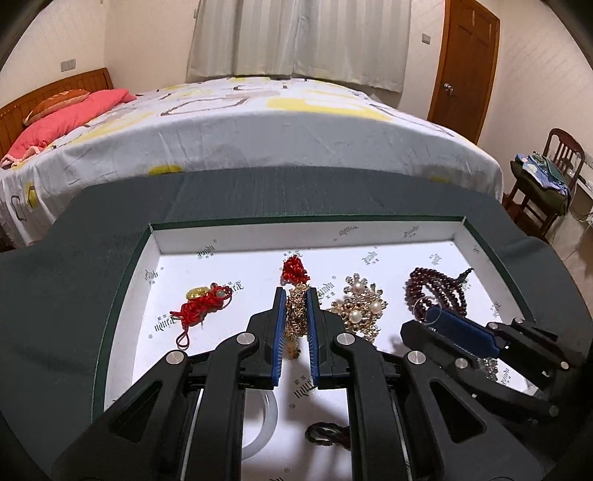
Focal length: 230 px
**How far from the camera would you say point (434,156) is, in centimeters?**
~39.3 cm

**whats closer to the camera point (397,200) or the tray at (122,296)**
the tray at (122,296)

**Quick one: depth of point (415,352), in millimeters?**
~67 mm

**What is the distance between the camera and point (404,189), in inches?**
~13.6 in

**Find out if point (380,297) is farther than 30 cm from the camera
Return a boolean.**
false

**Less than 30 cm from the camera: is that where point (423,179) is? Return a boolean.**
false

